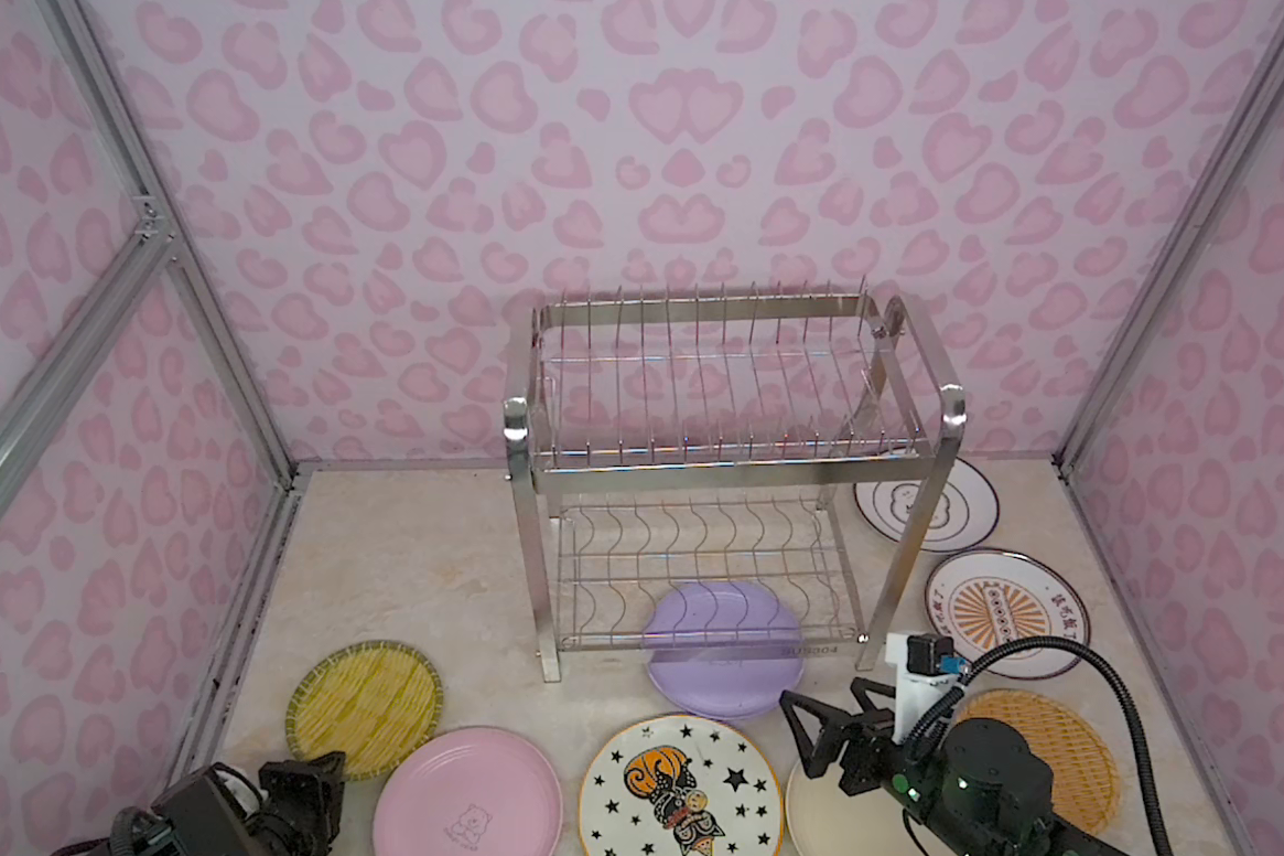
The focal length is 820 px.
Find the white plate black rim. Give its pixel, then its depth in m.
(968, 509), 1.162 m
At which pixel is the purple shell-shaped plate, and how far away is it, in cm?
(720, 646), 103.5 cm
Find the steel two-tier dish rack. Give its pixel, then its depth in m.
(698, 436), 1.243 m
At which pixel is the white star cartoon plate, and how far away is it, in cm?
(680, 814), 88.6 cm
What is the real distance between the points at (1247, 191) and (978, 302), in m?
0.291
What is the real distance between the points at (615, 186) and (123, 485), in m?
0.641
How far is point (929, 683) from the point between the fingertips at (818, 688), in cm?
13.2
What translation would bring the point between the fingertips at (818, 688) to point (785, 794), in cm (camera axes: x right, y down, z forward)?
-1.4, 13.0, 9.4
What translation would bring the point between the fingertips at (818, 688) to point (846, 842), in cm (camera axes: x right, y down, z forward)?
4.7, 17.4, 7.6
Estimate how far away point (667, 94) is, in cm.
87.9
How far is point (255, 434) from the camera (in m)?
1.182
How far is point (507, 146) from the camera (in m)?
0.915
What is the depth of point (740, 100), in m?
0.888
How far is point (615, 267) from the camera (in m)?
1.028
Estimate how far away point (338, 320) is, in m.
1.074
